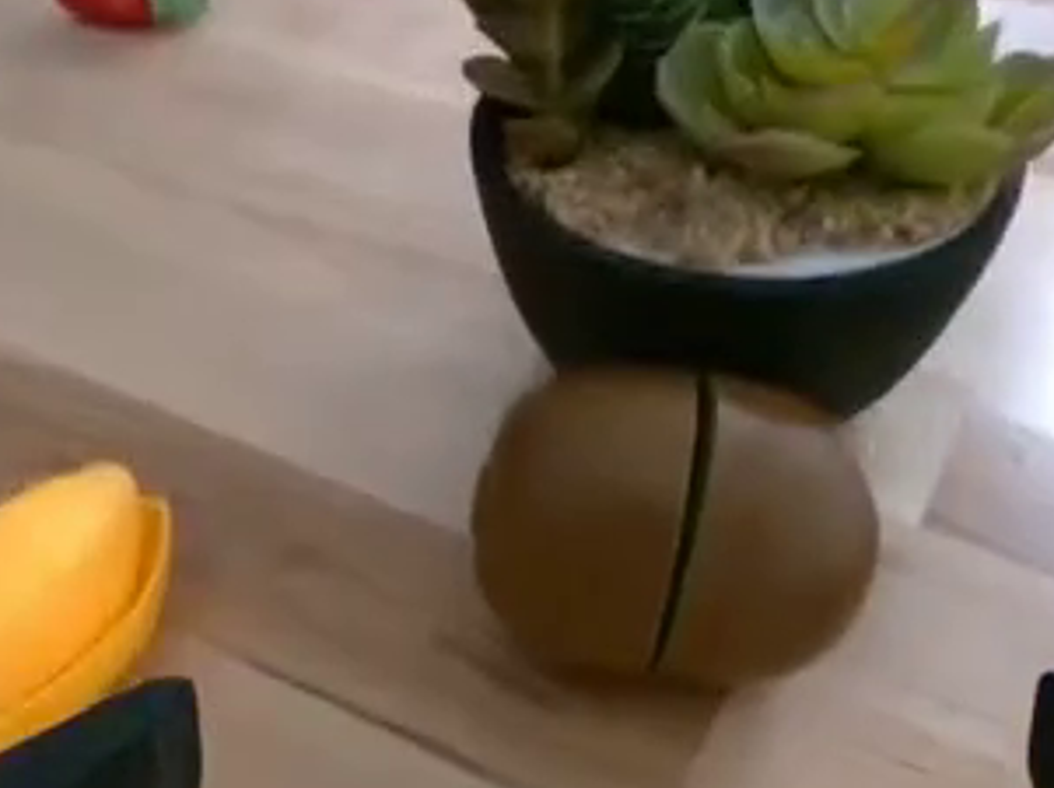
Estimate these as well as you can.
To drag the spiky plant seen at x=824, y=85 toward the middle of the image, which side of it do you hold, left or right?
left
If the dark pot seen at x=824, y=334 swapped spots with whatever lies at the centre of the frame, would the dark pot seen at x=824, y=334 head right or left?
left
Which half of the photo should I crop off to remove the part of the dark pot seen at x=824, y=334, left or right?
right
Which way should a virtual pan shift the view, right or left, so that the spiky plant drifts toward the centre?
right
